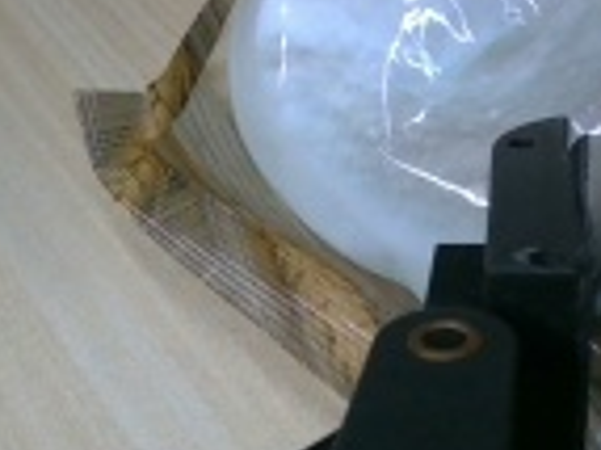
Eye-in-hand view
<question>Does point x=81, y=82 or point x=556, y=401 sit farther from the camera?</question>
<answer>Point x=81, y=82</answer>
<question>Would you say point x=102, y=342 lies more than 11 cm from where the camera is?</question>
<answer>Yes</answer>
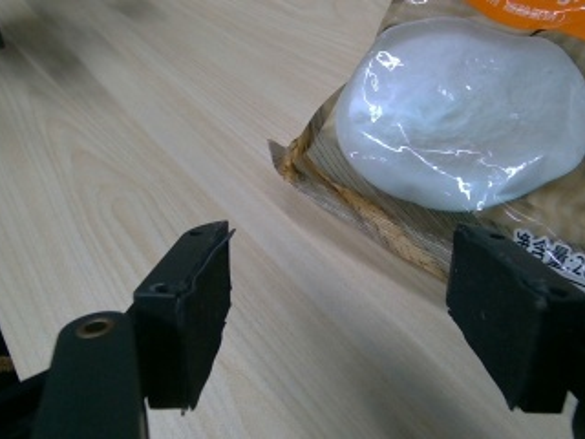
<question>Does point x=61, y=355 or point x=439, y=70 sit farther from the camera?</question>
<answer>Point x=439, y=70</answer>
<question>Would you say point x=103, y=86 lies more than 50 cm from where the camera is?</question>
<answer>No</answer>
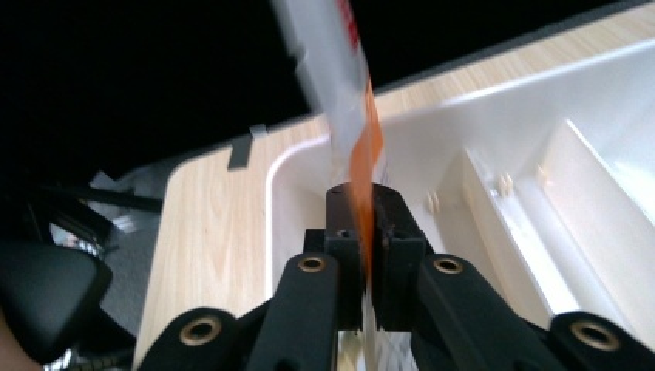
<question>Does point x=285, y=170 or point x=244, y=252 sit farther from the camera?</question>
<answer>Point x=244, y=252</answer>
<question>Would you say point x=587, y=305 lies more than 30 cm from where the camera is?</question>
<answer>No</answer>
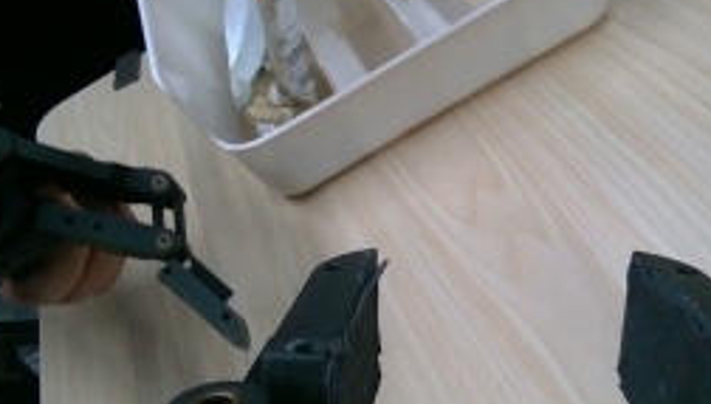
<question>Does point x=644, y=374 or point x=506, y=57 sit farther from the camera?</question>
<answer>Point x=506, y=57</answer>
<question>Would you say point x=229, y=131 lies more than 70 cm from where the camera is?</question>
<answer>No</answer>
